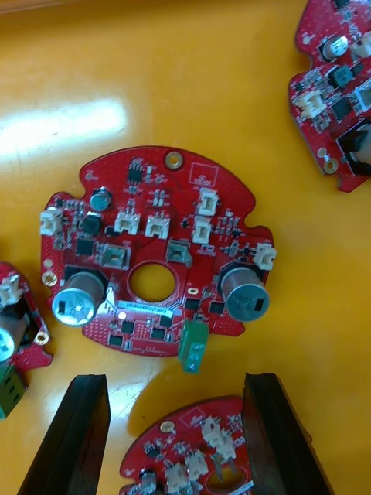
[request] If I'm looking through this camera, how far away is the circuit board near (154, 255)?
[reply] 120 mm.
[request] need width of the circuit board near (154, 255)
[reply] Around 91 mm, I'd say.
